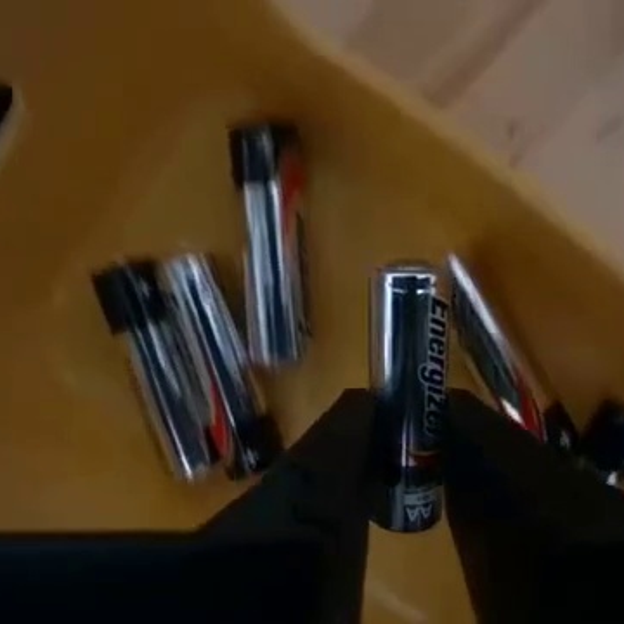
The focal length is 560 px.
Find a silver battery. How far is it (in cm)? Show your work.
Position in the image: (262, 144)
Edge pixels: (262, 124), (285, 364)
Span in pixels = √((285 − 262)² + (364 − 124)²) = 241 px
Physical span ≈ 4.8 cm
Distance from the camera = focal length × physical span / span in pixels = 560 × 4.8 / 241 = 11.2 cm
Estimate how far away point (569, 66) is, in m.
0.112
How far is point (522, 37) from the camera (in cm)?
11.2
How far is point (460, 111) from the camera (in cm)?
11.6
